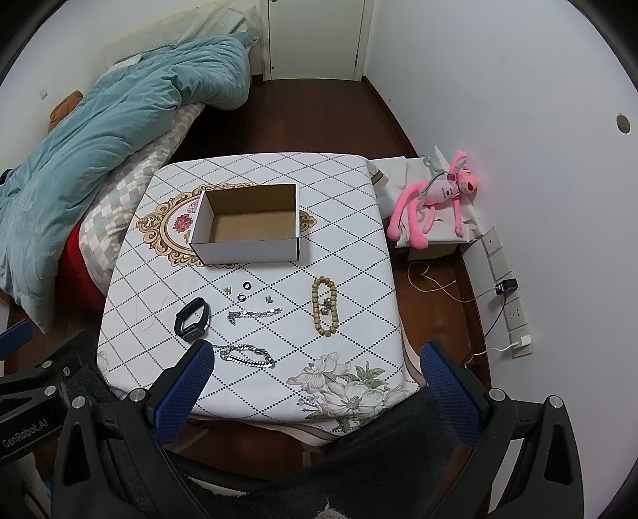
- the surface at (239, 359) camera depth: 13.8 inches
- the surface at (266, 201) camera depth: 17.9 inches
- the surface at (217, 157) camera depth: 22.0 inches
- the surface at (182, 188) camera depth: 20.0 inches
- the surface at (284, 331) camera depth: 14.9 inches
